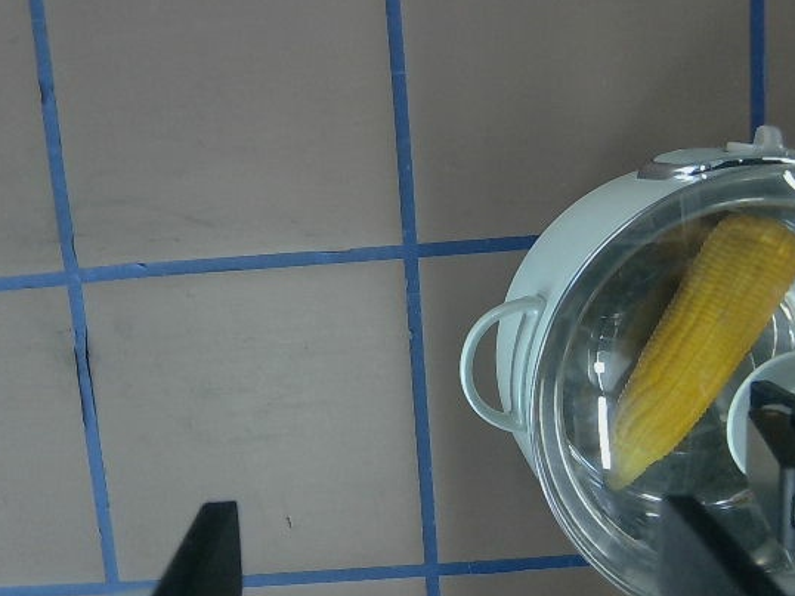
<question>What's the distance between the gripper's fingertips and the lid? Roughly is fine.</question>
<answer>30 centimeters.</answer>
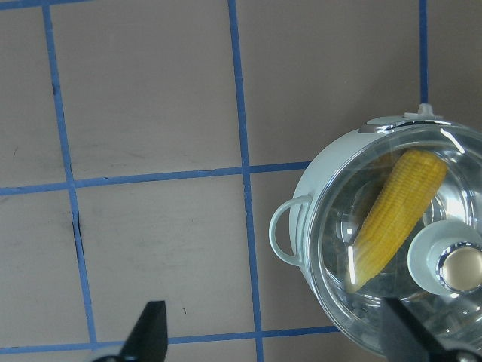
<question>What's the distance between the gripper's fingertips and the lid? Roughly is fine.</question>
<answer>27 centimeters.</answer>
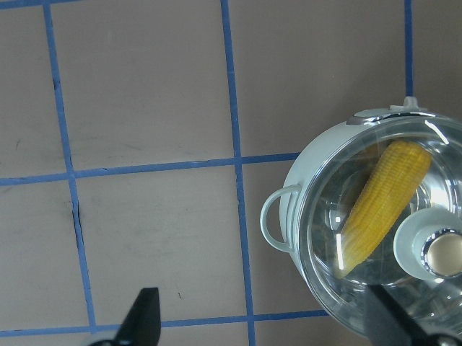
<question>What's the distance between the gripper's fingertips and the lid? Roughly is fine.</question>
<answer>28 centimeters.</answer>
